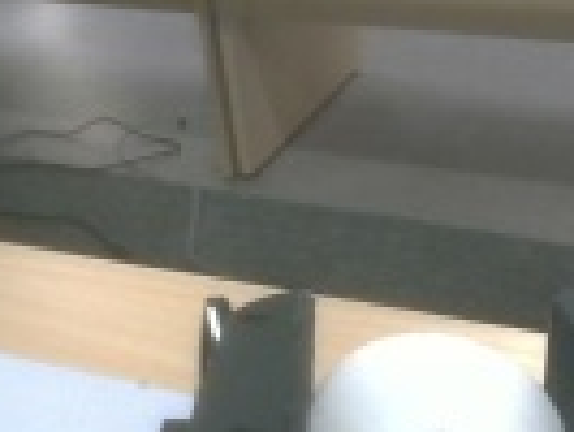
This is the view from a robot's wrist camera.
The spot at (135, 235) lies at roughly 1.8m from the camera.
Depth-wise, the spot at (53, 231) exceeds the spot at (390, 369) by 1.7m.
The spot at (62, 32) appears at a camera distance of 2.7m.
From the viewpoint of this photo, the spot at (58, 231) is 1.8m away.
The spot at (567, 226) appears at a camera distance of 1.7m.
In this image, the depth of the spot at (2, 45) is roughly 2.7m.
